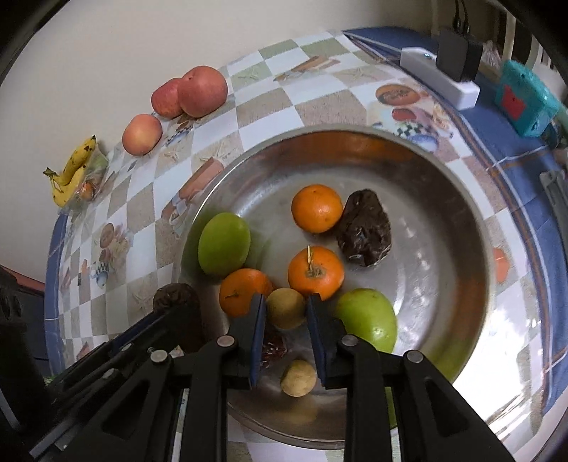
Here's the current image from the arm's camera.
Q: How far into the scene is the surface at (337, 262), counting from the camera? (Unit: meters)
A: approx. 0.130 m
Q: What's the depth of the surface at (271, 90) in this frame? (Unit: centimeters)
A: approx. 23.1 cm
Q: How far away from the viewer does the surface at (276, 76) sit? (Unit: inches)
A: approx. 9.9 in
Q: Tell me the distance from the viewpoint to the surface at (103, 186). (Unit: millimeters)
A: approx. 332 mm
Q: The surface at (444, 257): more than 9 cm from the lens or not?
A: yes
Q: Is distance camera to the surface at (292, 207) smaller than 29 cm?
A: yes
